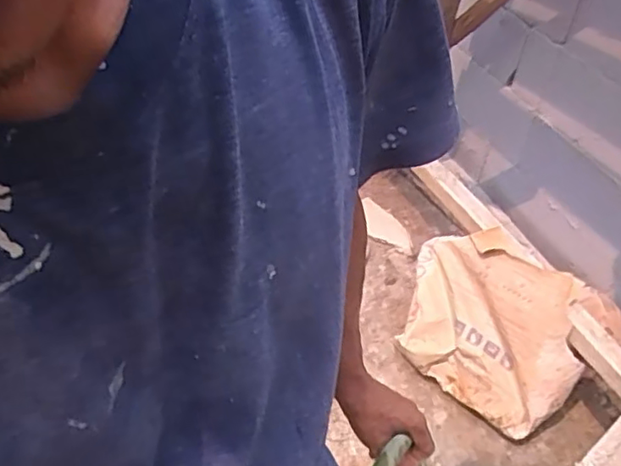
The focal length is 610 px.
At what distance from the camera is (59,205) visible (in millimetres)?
192

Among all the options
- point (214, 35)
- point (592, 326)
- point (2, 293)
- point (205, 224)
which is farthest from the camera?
point (592, 326)

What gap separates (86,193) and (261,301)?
3.89 inches

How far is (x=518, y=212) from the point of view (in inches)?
70.37

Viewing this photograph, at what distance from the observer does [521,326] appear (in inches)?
51.63

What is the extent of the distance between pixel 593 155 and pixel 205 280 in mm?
1452

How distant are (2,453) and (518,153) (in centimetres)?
171.3

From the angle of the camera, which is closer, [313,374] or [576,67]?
[313,374]

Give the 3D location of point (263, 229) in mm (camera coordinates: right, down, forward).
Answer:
(-20, -2, 256)

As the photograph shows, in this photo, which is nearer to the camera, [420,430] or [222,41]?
[222,41]

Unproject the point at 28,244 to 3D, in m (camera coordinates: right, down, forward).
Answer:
(-0.088, 0.004, 0.189)

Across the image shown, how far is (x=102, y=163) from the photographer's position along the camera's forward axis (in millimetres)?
195

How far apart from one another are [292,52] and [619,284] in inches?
57.51

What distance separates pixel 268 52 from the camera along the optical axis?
239mm

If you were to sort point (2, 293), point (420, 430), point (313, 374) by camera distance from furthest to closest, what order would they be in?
point (420, 430)
point (313, 374)
point (2, 293)

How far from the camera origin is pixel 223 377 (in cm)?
27.5

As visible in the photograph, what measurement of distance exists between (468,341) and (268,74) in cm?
125.2

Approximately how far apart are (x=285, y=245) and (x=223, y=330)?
0.05 m

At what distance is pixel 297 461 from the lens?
341 mm

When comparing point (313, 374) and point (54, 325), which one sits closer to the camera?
point (54, 325)

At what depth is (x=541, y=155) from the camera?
1.67m

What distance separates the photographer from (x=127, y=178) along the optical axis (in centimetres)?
20.3

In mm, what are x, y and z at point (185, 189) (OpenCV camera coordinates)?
(-46, -16, 224)
